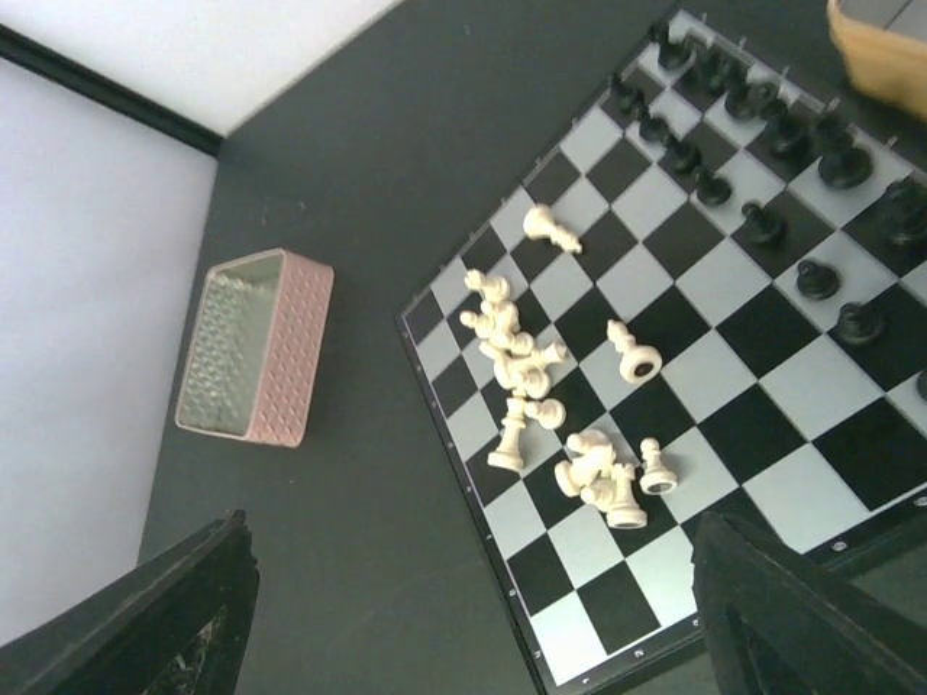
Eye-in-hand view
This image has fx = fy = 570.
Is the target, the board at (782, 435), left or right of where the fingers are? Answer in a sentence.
I'm going with right.
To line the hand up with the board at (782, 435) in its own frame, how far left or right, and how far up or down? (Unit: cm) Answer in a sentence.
Go 12.8 cm right and 6.0 cm down.
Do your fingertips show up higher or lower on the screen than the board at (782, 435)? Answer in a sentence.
The fingertips are lower in the picture.
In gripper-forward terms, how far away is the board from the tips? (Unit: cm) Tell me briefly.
Close to 12.2 cm.
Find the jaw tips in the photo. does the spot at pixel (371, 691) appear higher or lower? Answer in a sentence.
The spot at pixel (371, 691) is lower in the photo.
